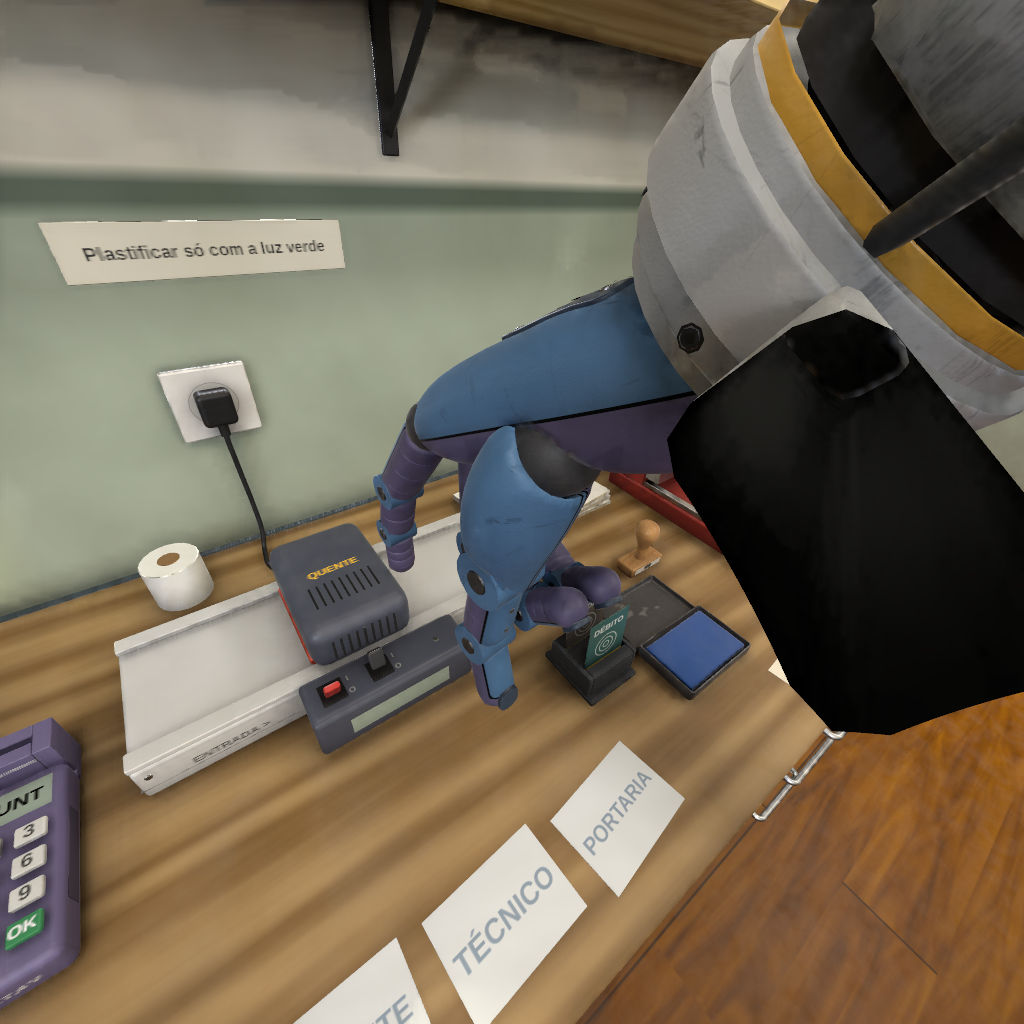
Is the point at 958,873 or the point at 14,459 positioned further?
the point at 958,873

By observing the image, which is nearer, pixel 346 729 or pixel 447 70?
pixel 346 729

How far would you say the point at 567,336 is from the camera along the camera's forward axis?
88 mm

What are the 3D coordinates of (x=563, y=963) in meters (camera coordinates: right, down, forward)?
(0.036, 0.312, 0.321)

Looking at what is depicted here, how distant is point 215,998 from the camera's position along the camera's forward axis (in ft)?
0.984

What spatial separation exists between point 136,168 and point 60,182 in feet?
0.193

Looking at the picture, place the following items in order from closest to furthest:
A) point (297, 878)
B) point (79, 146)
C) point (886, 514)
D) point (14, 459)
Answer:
point (886, 514) → point (297, 878) → point (79, 146) → point (14, 459)

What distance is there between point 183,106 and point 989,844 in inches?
80.54

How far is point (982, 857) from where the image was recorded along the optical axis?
3.730ft

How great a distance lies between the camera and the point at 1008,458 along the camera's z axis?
8.185 ft

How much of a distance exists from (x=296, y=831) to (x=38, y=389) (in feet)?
1.576

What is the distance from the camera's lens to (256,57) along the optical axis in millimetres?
425

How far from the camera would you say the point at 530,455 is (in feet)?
0.330

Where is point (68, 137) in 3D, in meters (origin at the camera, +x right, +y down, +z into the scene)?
(-0.368, -0.310, 0.385)

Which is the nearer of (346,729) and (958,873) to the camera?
(346,729)

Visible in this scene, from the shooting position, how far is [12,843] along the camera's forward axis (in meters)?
0.336

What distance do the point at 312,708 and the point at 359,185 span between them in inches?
21.74

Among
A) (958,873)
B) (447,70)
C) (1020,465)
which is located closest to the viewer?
(447,70)

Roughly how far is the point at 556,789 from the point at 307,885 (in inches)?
8.09

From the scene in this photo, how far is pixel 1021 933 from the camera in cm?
102.4

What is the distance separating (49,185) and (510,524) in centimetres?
55.6

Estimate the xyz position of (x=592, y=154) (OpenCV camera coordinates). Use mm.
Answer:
(117, -518, 673)

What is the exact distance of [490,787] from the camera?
1.343 feet
